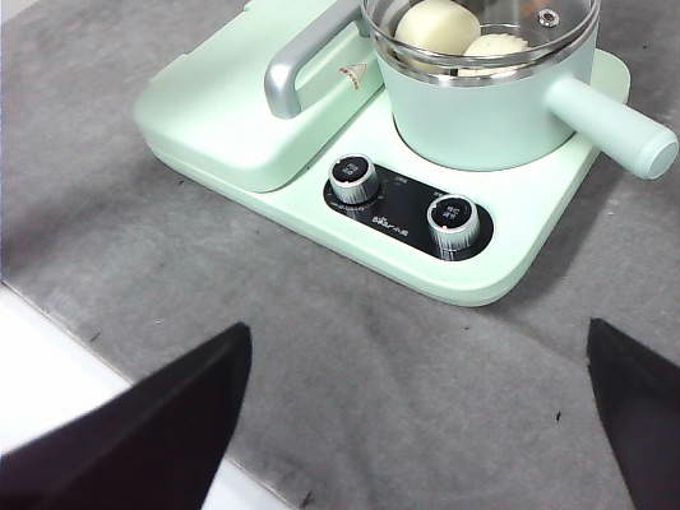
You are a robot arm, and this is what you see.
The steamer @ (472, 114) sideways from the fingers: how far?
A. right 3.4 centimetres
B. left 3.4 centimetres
A
